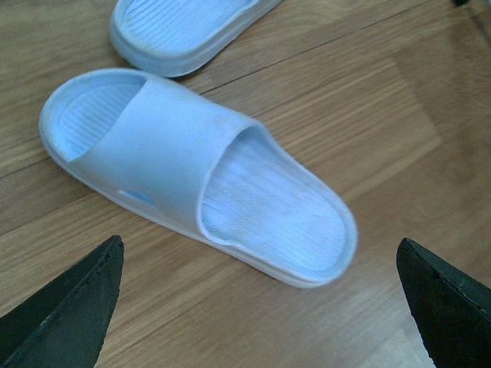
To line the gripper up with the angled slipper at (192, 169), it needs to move 3.0 centimetres left.
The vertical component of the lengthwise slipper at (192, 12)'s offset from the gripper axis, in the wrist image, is 5.0 centimetres up.
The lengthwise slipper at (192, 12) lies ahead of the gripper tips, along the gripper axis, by 21.3 centimetres.
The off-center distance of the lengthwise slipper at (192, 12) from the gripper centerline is 4.1 centimetres left.
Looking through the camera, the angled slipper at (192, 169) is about 18.1 centimetres away.
